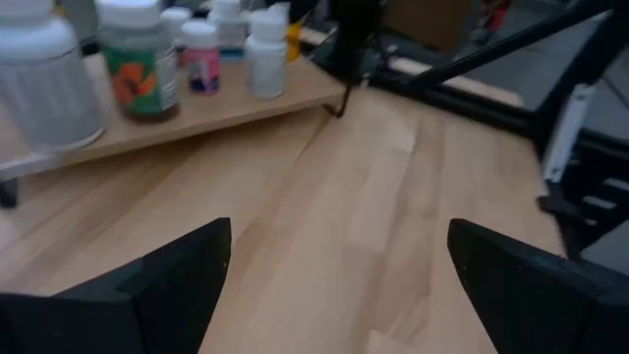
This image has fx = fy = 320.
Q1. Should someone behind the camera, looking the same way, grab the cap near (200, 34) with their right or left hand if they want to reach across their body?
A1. right

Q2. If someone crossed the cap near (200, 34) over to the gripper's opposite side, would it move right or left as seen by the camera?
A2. right

